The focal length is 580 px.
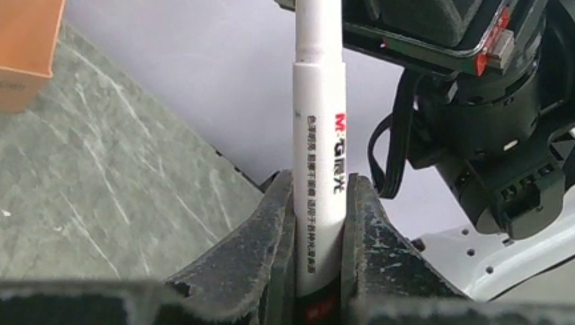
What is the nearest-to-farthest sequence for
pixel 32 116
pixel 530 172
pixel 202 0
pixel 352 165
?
1. pixel 530 172
2. pixel 32 116
3. pixel 202 0
4. pixel 352 165

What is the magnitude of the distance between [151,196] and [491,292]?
29.2 cm

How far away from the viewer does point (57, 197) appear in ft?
1.423

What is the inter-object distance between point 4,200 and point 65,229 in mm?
44

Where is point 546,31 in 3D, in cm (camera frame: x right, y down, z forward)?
(11.0, -5.5, 23.0)

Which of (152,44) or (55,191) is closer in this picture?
(55,191)

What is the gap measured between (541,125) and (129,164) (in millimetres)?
365

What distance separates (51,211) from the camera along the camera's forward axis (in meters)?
0.421

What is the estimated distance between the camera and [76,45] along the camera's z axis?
0.580 m

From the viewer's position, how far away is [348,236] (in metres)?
0.100

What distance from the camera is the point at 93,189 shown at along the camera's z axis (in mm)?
467

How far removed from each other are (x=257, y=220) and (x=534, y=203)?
20.3cm

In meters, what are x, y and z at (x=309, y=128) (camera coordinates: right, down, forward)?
(0.004, -0.006, 0.105)

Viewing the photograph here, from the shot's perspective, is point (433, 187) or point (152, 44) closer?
point (152, 44)

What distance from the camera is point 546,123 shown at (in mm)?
262

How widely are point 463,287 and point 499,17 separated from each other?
307mm

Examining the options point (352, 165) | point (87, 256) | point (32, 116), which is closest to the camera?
point (87, 256)

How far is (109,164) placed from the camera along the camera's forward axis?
503mm

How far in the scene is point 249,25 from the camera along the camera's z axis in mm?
639

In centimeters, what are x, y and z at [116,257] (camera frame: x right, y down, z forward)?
(-12.2, 6.8, 43.9)

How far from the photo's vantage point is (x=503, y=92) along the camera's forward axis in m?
0.210

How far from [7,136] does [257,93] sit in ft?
0.989

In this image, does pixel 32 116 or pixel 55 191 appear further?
pixel 32 116
